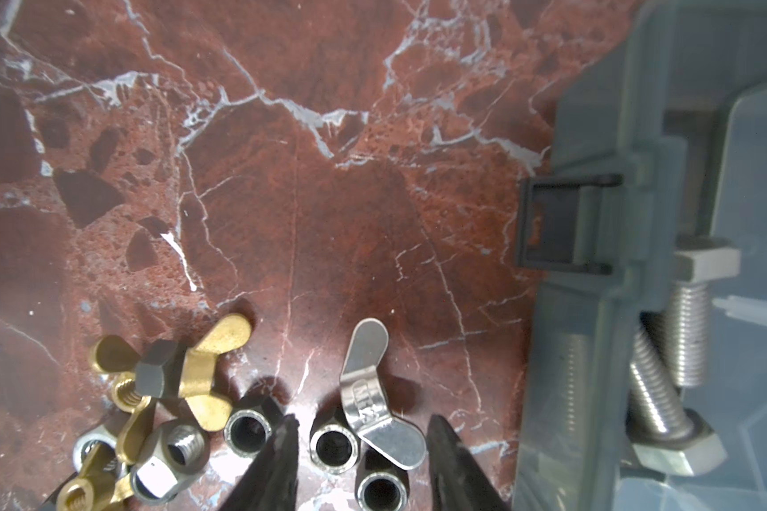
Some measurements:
Give the straight-line distance between the brass wing nut @ (230, 334) and the tool tip. In inches, please. Roughly is fine. 3 in
Is the silver nut @ (167, 469) at a distance of less than 2 in from the tips of the gripper fingers? Answer yes or no. no
